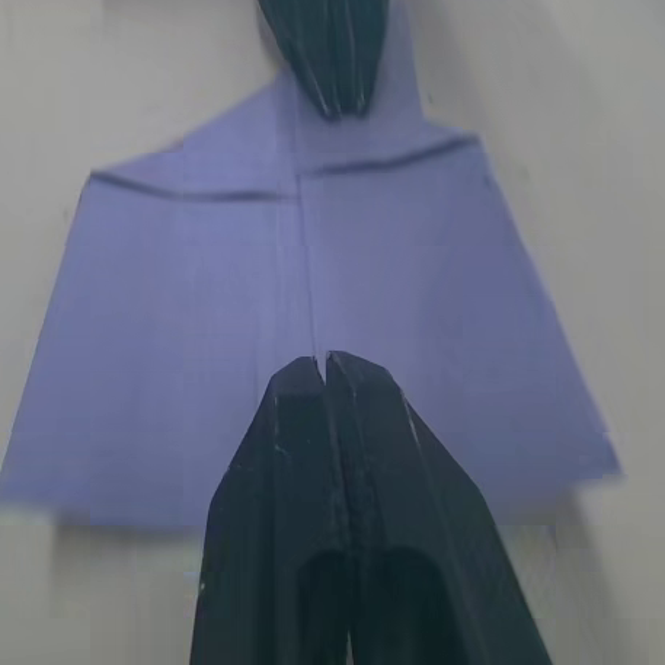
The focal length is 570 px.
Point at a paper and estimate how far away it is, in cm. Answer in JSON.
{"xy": [284, 236], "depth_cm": 12.3}
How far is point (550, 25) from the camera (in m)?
0.159
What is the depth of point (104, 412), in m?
0.102
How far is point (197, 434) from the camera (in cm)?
10.1
